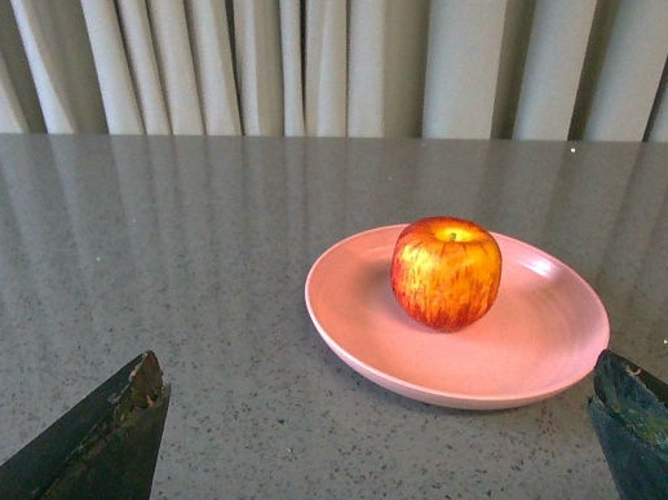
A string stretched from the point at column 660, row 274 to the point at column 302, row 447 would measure 0.335 m.
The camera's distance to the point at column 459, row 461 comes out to 0.259 m.
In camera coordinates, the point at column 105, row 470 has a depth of 0.076 m.
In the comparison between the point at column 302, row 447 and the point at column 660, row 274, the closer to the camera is the point at column 302, row 447.
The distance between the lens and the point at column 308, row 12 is 0.628 m.
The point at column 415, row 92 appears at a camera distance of 0.711 m.
